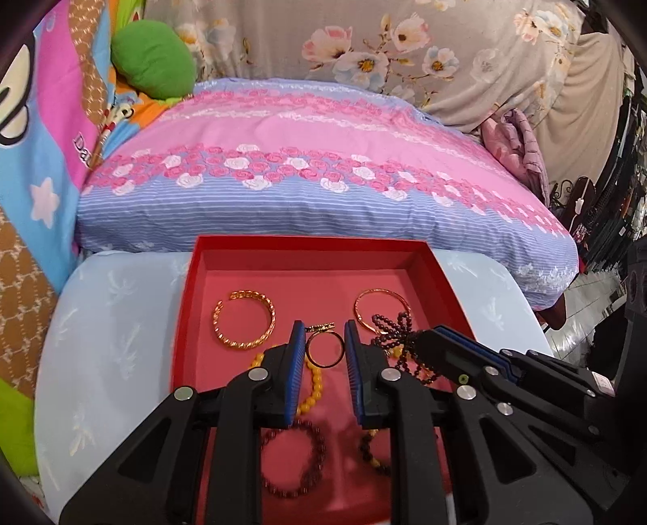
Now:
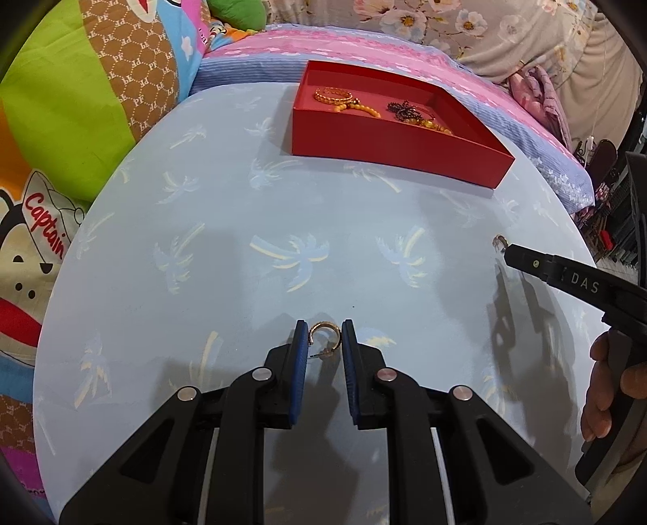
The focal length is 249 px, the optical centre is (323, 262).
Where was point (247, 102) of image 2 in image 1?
[122, 345]
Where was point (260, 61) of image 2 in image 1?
[144, 207]
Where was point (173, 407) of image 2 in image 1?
on the gripper
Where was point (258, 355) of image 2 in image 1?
out of view
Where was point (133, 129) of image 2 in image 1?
[22, 388]
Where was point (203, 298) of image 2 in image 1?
out of view
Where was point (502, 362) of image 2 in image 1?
out of view
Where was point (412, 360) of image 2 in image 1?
out of view
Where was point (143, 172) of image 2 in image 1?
out of view
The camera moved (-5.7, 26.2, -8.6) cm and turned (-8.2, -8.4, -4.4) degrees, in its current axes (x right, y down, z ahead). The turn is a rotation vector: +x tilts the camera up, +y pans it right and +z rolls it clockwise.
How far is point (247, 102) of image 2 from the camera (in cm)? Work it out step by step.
Match in image 1: (122, 345)
Lens distortion: too large to triangulate
Depth by eye ≈ 28.5 cm
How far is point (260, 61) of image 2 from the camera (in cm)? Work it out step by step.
Match in image 1: (144, 207)
Lens distortion: too large to triangulate
Depth by eye ≈ 34.8 cm
